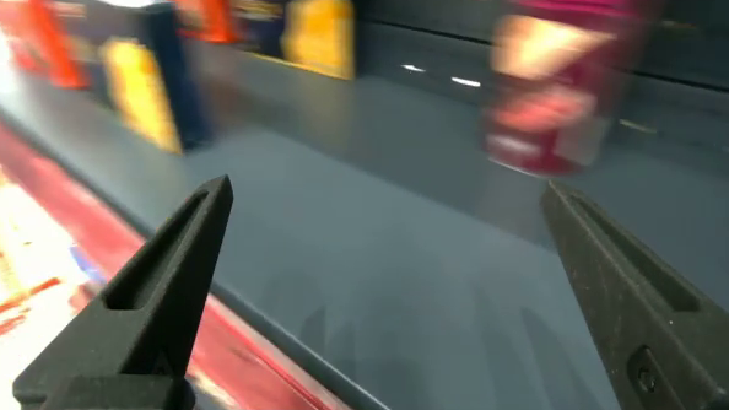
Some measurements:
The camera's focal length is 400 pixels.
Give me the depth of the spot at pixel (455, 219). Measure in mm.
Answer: 271
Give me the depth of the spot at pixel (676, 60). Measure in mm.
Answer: 289
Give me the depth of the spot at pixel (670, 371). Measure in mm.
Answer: 71
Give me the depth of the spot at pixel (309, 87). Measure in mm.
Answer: 414
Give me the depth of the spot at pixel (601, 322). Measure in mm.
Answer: 93
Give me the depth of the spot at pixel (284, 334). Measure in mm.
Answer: 202
